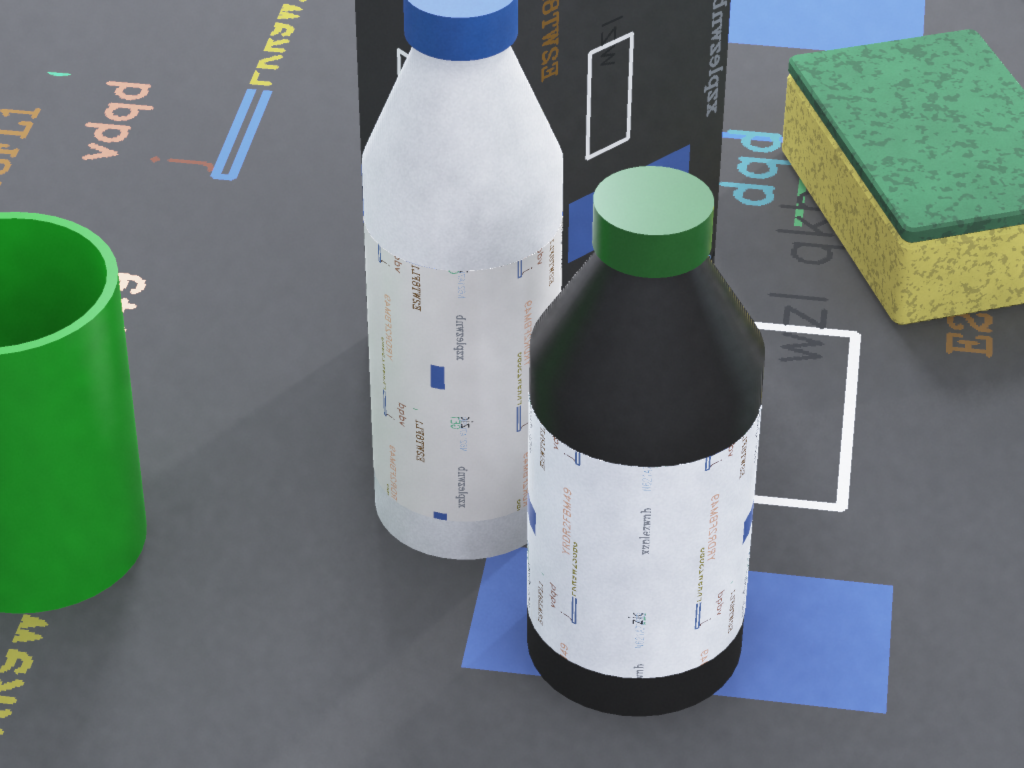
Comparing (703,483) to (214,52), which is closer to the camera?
(703,483)

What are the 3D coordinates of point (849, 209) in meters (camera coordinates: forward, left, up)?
(0.882, -0.113, 0.059)

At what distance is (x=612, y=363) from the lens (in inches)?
25.86

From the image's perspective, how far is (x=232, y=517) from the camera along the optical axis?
0.787m

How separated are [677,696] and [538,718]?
1.52 inches

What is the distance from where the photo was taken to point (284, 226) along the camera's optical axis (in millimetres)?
904

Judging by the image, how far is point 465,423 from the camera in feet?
2.428

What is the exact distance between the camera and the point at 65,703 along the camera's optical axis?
72.6 cm

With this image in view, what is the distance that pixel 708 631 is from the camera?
71.1 centimetres

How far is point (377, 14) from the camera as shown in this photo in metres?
0.772

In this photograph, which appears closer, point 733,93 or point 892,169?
point 892,169

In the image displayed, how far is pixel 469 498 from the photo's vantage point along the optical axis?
75.8 cm

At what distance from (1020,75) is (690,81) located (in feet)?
0.724

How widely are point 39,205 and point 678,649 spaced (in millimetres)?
322

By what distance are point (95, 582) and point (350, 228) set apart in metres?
0.194

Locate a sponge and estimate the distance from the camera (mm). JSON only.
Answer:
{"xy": [916, 168], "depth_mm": 862}

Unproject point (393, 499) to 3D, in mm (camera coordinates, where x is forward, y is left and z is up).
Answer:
(771, 35, -34)

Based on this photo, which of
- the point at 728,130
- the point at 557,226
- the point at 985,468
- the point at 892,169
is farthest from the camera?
the point at 728,130
